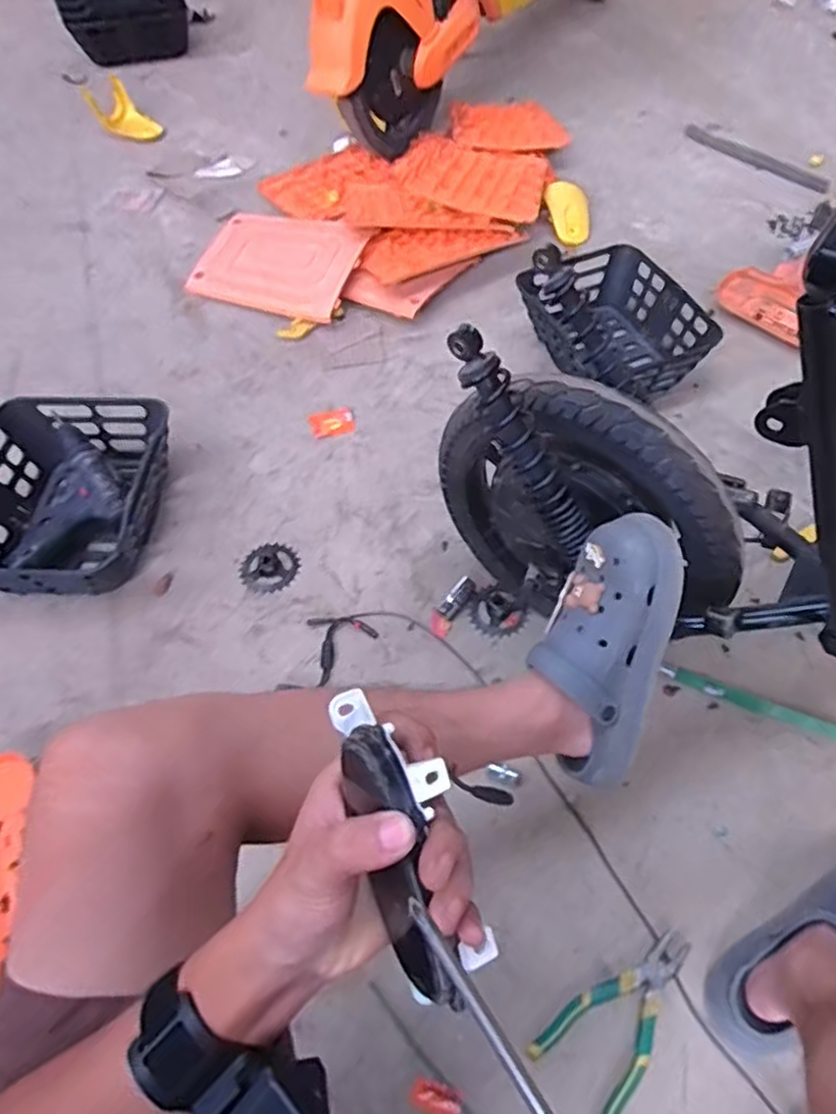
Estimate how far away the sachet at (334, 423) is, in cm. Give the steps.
Edge pixels: (309, 429), (354, 419)
Physical size ~ 8.0 cm
Size in the image = sqrt((354 - 309)**2 + (429 - 419)**2) = 46 px
Focal length ~ 690 px
Distance from the camera = focal length * physical size / size in the image = 690 * 8.0 / 46 = 120.0 cm
